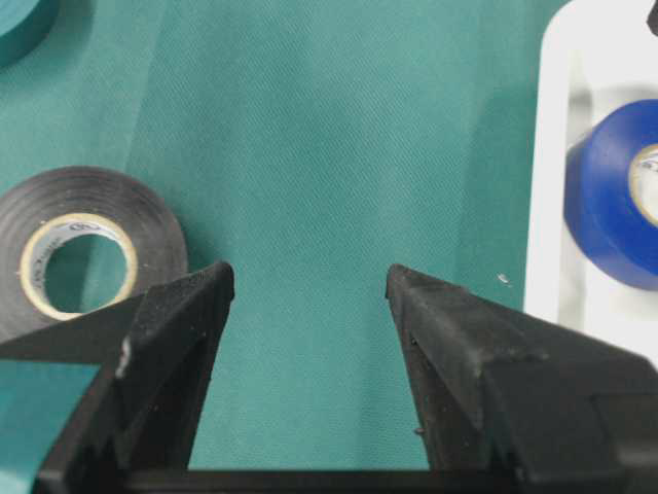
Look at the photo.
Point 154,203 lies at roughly 23.1 cm from the camera.
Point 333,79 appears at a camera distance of 27.2 cm.
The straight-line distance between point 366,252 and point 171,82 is 10.1 cm.
